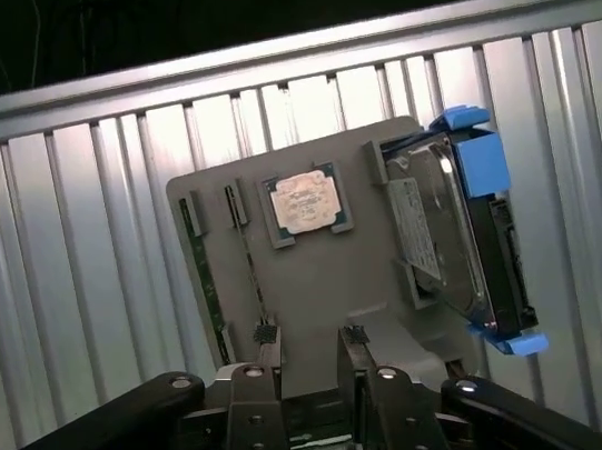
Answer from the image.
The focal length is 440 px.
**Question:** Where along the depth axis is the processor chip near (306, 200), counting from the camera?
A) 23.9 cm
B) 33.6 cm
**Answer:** B) 33.6 cm

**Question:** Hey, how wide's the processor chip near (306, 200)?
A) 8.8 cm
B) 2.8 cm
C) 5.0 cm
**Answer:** C) 5.0 cm

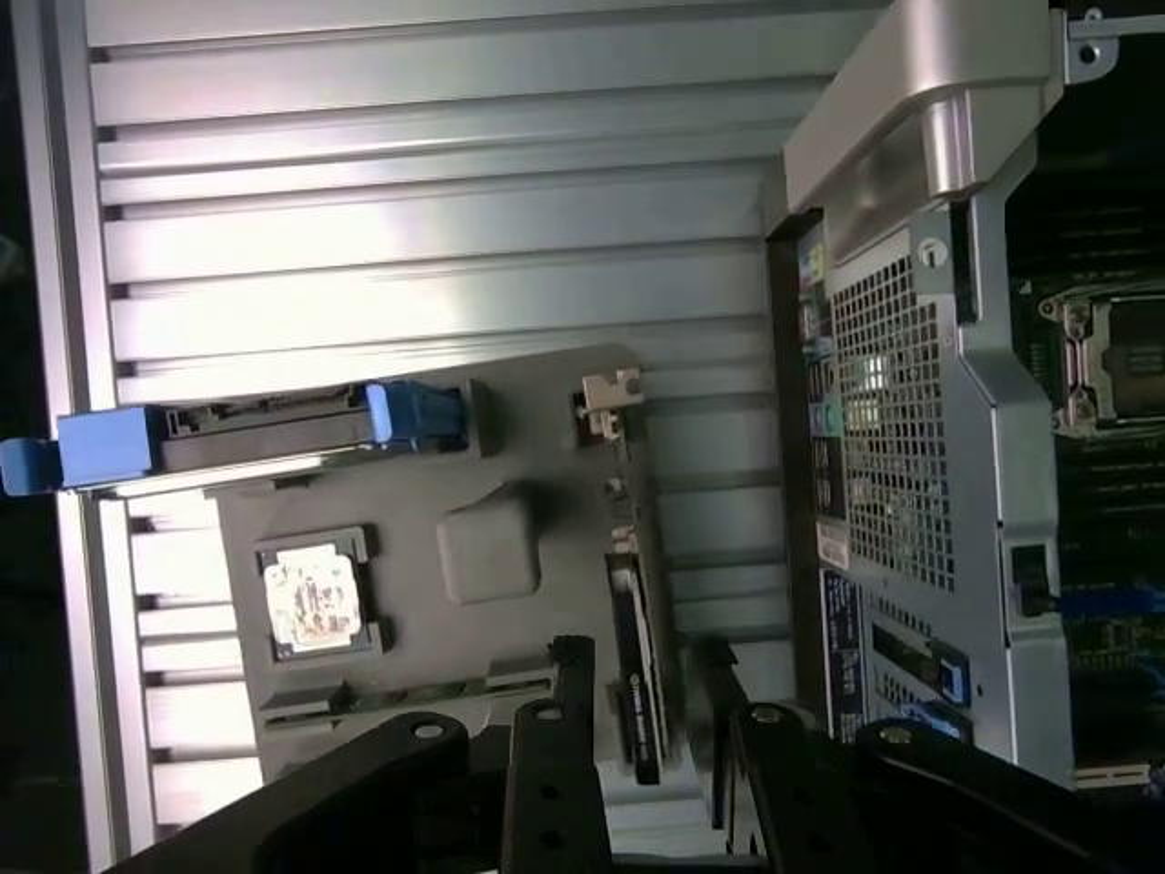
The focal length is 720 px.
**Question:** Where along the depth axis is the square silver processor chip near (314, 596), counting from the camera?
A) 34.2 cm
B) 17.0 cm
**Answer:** A) 34.2 cm

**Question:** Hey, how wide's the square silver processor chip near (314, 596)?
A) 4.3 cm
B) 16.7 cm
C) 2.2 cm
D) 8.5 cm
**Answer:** A) 4.3 cm

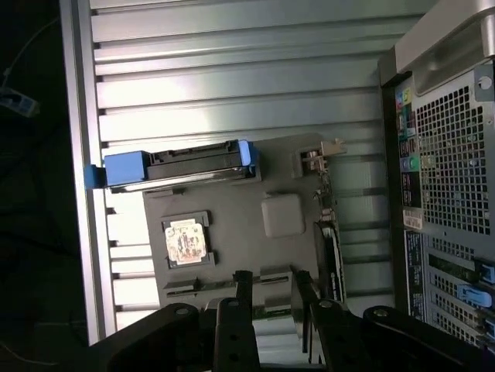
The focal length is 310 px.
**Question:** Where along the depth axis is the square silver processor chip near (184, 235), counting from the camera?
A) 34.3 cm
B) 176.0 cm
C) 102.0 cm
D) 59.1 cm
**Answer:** A) 34.3 cm

